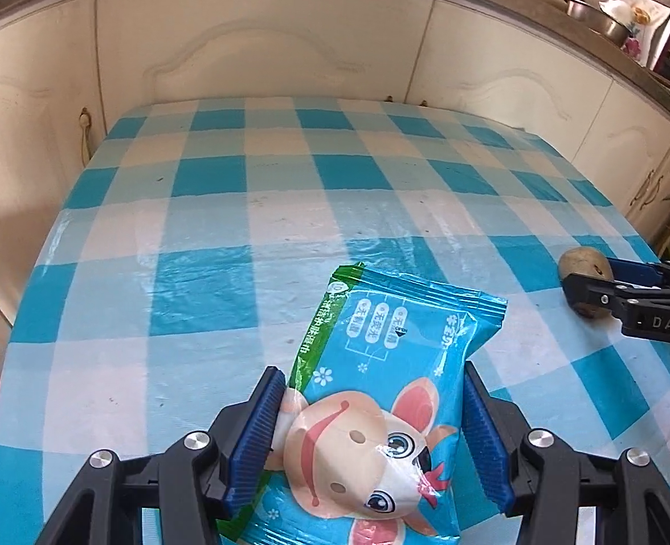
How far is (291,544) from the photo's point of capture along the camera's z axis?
3.03 inches

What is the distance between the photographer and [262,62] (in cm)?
35.5

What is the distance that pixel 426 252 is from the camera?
0.218 metres

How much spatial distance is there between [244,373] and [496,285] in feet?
0.525

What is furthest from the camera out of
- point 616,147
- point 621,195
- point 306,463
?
point 621,195

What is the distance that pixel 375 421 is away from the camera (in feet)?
0.339

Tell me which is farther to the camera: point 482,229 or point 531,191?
point 531,191

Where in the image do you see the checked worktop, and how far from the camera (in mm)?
(261, 207), 227 mm

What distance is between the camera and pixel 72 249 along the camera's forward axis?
0.579 ft

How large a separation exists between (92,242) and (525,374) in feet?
0.880

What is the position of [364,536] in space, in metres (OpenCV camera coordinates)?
(0.007, 0.074, 0.078)

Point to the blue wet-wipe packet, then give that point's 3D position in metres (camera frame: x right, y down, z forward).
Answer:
(380, 412), at (0.014, 0.045, 0.105)

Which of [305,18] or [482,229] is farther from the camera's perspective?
[305,18]

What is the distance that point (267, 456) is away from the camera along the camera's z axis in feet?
0.306

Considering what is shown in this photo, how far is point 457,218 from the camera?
0.253 meters

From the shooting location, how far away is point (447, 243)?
0.752ft

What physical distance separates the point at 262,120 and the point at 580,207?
0.362m

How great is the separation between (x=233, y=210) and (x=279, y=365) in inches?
4.57

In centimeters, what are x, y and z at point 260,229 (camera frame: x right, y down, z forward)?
(-4.6, -2.6, 21.1)
